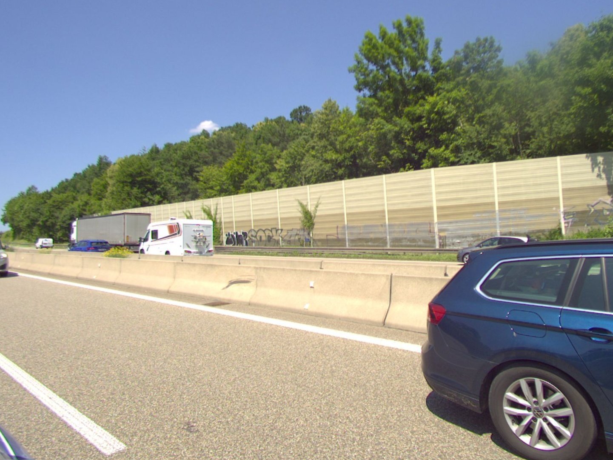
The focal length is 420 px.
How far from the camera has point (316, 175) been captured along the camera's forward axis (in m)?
38.6

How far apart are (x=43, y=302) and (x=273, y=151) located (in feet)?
211

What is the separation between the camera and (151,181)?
7190 centimetres

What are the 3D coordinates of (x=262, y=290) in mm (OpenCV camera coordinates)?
(-911, 1225, 9051)

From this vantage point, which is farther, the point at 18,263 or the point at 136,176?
the point at 136,176

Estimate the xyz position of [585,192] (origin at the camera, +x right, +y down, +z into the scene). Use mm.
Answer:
(17904, -2379, 25912)

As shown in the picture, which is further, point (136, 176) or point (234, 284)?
point (136, 176)

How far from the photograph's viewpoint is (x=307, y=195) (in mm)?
36889

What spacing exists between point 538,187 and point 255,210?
2537cm

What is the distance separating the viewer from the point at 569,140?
27.7 meters

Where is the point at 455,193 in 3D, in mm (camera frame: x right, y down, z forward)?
(10089, -2379, 28032)

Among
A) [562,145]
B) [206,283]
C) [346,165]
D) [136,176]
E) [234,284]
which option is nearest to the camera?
[234,284]

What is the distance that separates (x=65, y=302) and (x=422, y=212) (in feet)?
76.1

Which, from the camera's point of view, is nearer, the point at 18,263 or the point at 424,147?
the point at 18,263

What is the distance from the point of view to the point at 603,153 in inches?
1011

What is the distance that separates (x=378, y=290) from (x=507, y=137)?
30554 mm

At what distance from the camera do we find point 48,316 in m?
8.55

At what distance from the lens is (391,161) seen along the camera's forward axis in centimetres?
3496

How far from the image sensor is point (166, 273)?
11994 millimetres

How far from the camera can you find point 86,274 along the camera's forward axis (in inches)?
627

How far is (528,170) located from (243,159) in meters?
43.2

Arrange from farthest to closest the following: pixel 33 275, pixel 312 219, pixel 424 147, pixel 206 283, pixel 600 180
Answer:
pixel 312 219, pixel 424 147, pixel 600 180, pixel 33 275, pixel 206 283

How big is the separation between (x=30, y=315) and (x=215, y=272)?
3.63 metres
